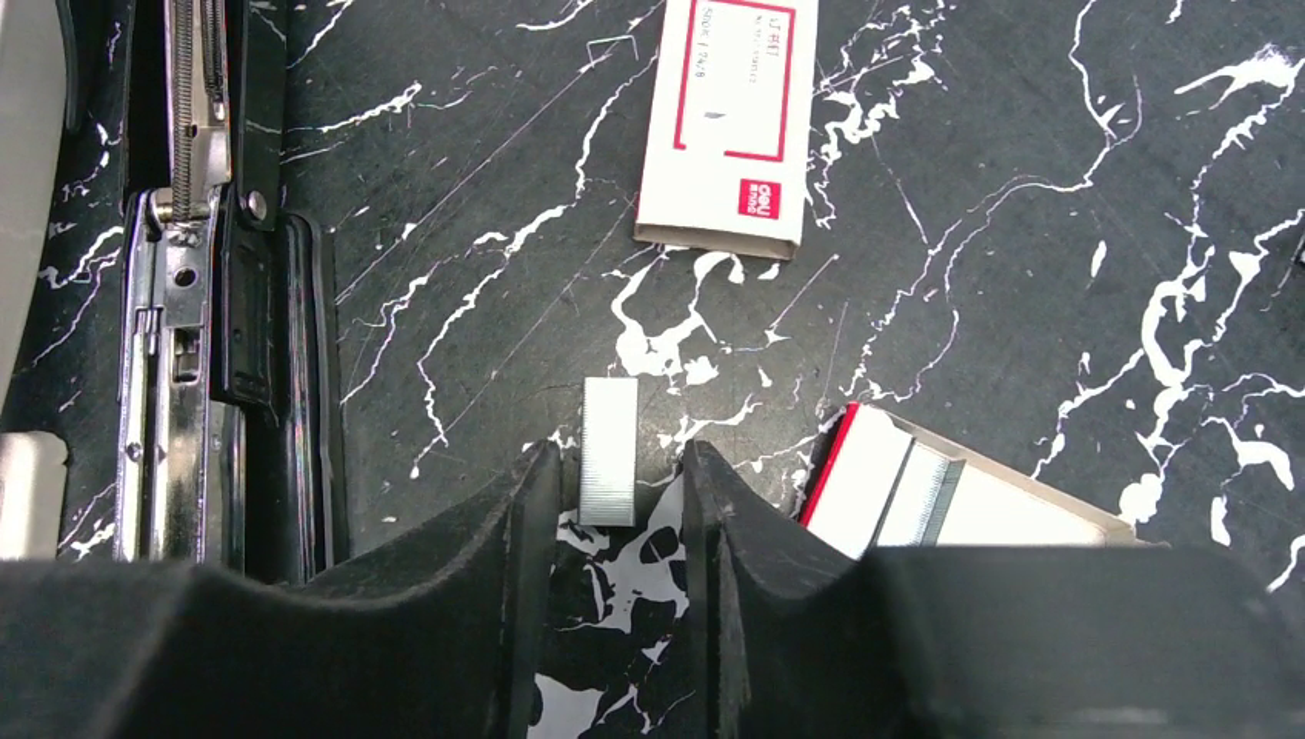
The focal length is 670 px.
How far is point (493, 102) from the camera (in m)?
0.171
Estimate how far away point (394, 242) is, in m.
0.162
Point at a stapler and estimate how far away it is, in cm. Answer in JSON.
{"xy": [228, 424], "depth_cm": 12.8}
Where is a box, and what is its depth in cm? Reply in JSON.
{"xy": [722, 193], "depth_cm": 15.7}
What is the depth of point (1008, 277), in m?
0.168
